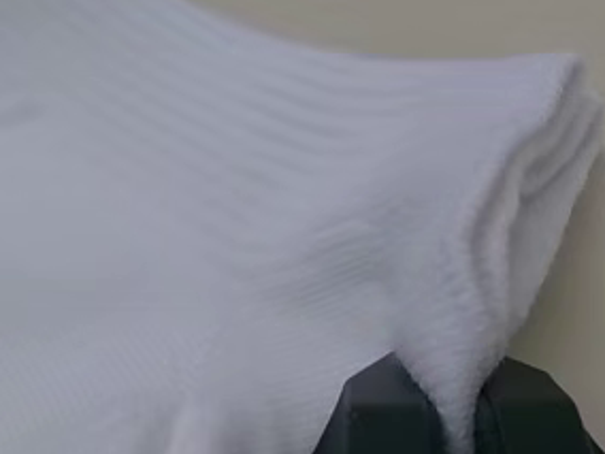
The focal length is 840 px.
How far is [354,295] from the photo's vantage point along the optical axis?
0.101 m

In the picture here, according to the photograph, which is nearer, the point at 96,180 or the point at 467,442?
the point at 467,442

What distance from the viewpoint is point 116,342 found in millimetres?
107

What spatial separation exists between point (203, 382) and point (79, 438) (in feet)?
0.049

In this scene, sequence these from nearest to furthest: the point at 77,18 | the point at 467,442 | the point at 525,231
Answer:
the point at 467,442, the point at 525,231, the point at 77,18

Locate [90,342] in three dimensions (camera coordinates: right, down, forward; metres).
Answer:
(-0.027, 0.015, 0.108)

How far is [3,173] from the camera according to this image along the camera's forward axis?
13.7cm

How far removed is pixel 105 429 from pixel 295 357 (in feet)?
0.075

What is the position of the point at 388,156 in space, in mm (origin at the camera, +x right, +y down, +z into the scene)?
(12, -9, 114)

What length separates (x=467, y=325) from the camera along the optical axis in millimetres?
83

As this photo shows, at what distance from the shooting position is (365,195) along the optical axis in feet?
0.360

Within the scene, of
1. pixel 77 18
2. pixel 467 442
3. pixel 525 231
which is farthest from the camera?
pixel 77 18

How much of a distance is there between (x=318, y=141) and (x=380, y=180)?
0.051 ft

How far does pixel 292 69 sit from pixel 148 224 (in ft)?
0.111

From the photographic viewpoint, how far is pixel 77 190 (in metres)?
0.131

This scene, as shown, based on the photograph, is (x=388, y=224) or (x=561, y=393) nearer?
(x=561, y=393)

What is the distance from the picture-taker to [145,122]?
13.6cm

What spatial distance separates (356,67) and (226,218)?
32mm

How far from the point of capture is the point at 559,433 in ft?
0.226

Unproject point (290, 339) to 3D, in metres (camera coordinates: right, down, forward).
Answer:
(-0.001, 0.014, 0.100)

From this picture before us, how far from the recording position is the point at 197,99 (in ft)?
0.446
